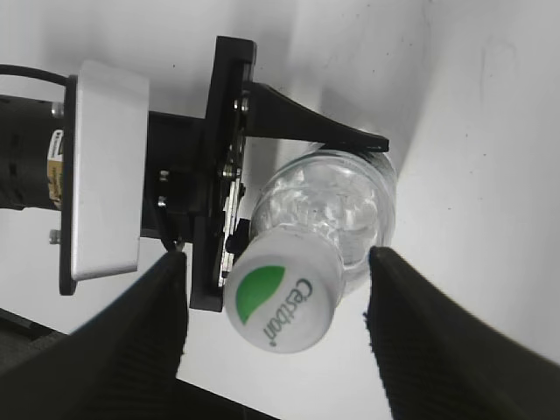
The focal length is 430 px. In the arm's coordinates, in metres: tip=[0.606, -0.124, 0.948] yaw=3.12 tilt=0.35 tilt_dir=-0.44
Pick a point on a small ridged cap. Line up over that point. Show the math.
Small ridged cap: pixel (283, 301)
Where the gripper would land: (277, 283)
Offset right in the picture: about 0.004 m
Offset up in the picture: about -0.001 m
Picture right, in the arm's axes = (cos(yaw), sin(yaw)) = (cos(3.12), sin(3.12)) = (-1.000, 0.022)
Picture up, in the arm's axes = (-sin(yaw), cos(yaw)) = (-0.022, -1.000)
Move = offset right * picture right + offset up * picture up = 0.004 * (-1.000, 0.022) + (-0.001) * (-0.022, -1.000) = (-0.004, 0.001) m
Target = tip + move = (0.606, -0.124) + (-0.004, 0.001) = (0.602, -0.123) m
Distance to move = sqrt((-0.004)^2 + 0.001^2) = 0.004 m
Lined up before the move (within 0.02 m)? 0.004 < 0.02, so yes
